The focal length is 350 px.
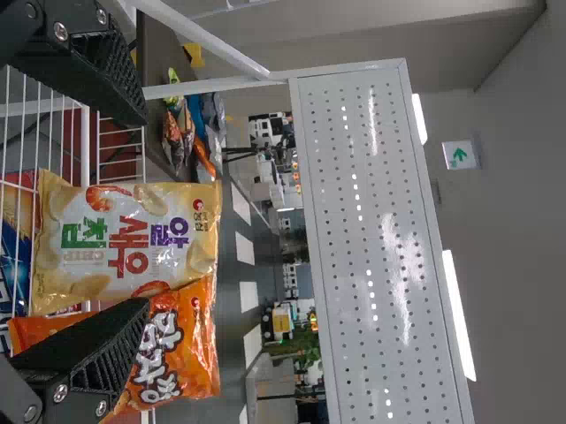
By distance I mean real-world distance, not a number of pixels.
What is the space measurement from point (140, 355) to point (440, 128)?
8.824 ft

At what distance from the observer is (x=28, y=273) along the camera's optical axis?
43.8cm

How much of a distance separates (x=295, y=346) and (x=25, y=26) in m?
7.481

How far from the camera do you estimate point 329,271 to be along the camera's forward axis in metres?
0.498

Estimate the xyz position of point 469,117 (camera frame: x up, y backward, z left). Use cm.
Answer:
(67.7, -253.6, -133.4)

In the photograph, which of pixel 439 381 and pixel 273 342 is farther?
pixel 273 342

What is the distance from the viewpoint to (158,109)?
1303 mm

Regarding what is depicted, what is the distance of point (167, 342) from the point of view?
1.448 ft

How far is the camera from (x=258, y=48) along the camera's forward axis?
1929mm

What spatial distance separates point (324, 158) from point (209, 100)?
4.449 ft

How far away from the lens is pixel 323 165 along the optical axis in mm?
528

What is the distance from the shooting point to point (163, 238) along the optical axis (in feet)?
1.566

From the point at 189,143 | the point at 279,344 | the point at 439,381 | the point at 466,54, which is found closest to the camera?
the point at 439,381

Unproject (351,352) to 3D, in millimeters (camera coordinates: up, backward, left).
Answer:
(-196, -475, -88)

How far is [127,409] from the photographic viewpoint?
1.434 ft

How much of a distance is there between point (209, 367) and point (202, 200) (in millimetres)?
237

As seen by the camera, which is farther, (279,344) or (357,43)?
(279,344)

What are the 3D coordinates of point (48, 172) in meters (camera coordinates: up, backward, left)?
(0.050, -0.460, 0.318)

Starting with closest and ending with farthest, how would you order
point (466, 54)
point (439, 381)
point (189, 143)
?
point (439, 381) → point (189, 143) → point (466, 54)

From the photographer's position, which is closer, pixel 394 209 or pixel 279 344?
pixel 394 209

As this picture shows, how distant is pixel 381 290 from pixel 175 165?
1094 millimetres

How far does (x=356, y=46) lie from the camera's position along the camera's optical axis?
1.992 m

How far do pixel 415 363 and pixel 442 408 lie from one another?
6.6cm
